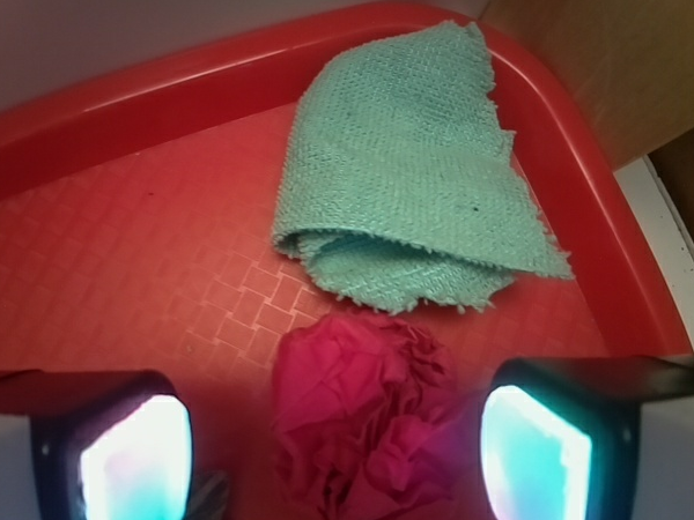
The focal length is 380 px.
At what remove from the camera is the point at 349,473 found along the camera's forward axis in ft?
0.248

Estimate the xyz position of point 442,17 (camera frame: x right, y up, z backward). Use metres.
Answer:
(0.031, 0.079, -0.122)

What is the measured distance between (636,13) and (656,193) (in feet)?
0.241

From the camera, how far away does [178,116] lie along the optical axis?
11.6 centimetres

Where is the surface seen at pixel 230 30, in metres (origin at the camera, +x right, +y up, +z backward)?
(-0.036, 0.071, -0.113)

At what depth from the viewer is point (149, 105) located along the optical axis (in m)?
0.110

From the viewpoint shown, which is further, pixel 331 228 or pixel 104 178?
pixel 104 178

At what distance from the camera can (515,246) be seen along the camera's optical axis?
98mm

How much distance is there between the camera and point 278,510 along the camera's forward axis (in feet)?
0.325

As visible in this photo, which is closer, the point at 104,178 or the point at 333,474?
the point at 333,474

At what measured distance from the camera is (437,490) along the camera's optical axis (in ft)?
0.253

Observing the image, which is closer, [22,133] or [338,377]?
[338,377]

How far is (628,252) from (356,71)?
3.83 inches

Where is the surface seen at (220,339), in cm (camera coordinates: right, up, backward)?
(-3.6, -2.3, -10.8)

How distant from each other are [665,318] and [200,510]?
13.4cm

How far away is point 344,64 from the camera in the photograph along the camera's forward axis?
118 millimetres

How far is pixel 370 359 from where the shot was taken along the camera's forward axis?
7.9cm

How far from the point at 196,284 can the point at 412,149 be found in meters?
0.077

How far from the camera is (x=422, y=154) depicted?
0.383 ft

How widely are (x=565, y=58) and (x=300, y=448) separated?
13.6 centimetres

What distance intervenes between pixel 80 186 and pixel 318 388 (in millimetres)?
100
